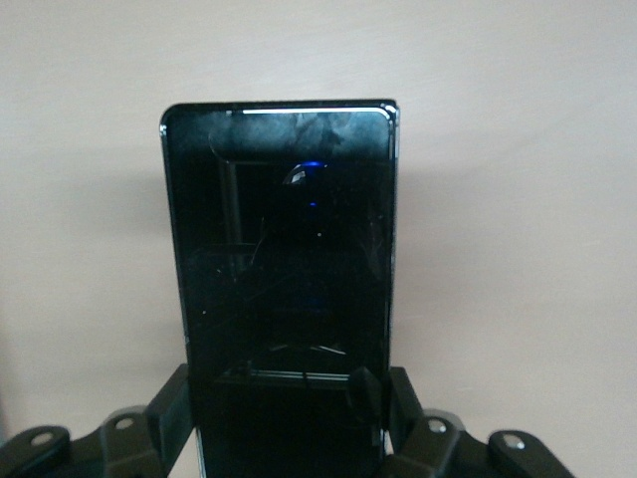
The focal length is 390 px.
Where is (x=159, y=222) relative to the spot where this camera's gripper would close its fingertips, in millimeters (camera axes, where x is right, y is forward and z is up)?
(-70, 28, 69)

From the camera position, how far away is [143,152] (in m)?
0.184

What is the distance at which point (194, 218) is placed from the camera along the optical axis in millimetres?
123

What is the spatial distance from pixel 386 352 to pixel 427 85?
12.4 centimetres

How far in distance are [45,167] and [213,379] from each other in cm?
13.5

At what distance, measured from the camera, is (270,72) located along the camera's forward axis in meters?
0.177

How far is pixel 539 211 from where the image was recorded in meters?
0.196

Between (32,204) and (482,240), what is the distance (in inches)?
8.92

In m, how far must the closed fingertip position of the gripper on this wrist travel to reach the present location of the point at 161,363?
0.090

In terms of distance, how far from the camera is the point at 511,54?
0.584 ft

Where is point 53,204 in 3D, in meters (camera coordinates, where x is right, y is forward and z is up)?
(-0.132, 0.188, 0.018)

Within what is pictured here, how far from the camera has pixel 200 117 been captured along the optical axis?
11.4cm

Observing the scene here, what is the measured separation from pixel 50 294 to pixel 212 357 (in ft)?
0.399

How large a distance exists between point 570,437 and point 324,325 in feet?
0.654

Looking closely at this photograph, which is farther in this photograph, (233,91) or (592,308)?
(592,308)

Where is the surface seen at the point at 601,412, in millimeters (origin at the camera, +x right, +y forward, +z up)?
(165, 225, -102)

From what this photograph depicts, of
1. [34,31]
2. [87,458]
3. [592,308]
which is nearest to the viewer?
[87,458]

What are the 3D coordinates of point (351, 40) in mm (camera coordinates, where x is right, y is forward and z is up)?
(14, 175, 91)

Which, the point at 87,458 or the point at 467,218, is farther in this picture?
the point at 467,218

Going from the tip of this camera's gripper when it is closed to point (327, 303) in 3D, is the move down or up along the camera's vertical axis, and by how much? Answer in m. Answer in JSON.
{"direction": "up", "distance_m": 0.039}

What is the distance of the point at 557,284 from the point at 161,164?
0.701ft

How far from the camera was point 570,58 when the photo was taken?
17.9cm

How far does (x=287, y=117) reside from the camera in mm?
113

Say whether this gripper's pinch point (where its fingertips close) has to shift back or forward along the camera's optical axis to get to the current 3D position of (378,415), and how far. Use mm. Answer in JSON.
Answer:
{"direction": "back", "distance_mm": 25}

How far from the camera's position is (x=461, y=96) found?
0.182 metres

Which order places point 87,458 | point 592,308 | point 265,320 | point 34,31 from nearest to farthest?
point 87,458 → point 265,320 → point 34,31 → point 592,308

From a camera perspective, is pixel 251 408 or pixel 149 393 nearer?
pixel 251 408
